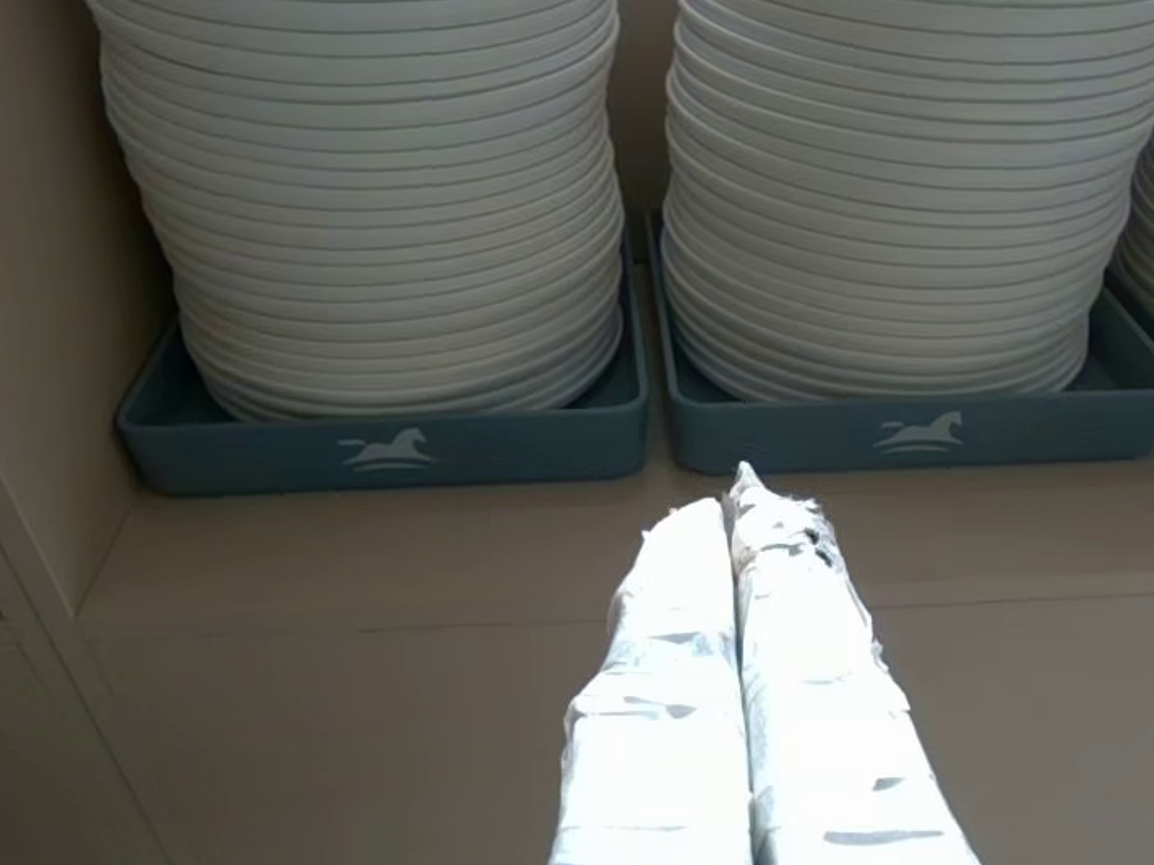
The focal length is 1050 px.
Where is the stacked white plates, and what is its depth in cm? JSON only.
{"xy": [395, 203], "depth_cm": 44.1}
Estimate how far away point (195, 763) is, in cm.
51.4
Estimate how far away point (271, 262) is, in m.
0.46
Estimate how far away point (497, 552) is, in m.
0.48
